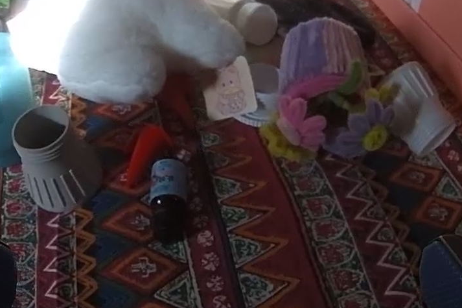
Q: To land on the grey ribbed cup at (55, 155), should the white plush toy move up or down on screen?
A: down
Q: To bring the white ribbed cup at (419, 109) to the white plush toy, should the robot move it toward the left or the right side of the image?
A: left
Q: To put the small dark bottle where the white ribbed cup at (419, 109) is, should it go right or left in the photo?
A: right
